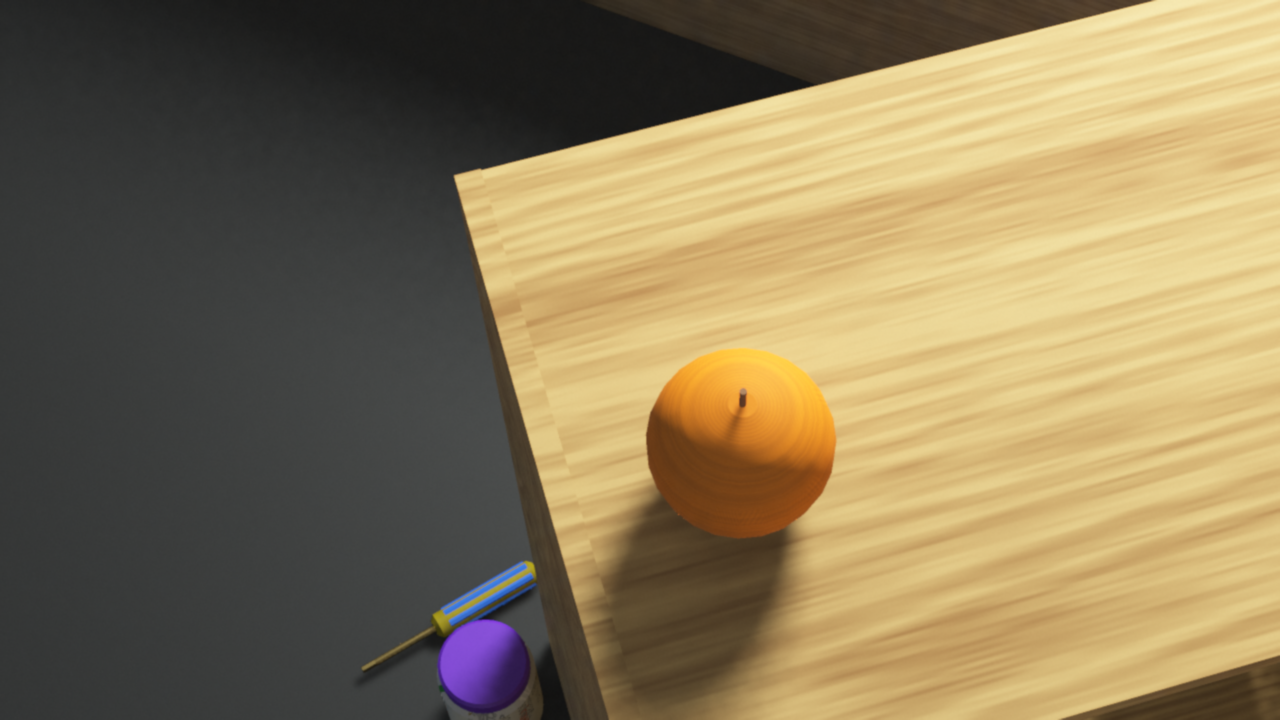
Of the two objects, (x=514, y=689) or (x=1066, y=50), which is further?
(x=514, y=689)

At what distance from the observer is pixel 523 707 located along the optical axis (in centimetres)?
120.3

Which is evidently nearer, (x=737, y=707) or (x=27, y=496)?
(x=737, y=707)

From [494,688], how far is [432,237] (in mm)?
395

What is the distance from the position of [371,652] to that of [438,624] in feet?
0.168

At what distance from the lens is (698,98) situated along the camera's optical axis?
1490 mm

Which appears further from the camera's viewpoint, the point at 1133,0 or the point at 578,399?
the point at 1133,0

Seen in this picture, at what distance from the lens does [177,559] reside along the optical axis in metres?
1.326

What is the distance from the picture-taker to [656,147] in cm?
78.7

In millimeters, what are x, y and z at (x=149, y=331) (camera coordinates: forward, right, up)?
(1409, -357, 21)

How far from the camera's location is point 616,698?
2.234ft

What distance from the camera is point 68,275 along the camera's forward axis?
143.2 cm

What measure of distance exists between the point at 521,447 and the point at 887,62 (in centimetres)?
69.6

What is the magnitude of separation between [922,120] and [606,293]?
15.1cm

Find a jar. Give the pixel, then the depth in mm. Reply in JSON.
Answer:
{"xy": [488, 674], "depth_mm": 1185}

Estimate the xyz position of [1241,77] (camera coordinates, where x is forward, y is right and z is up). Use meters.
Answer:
(0.795, 0.247, 0.116)

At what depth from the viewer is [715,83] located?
149.6cm

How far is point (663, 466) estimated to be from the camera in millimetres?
673
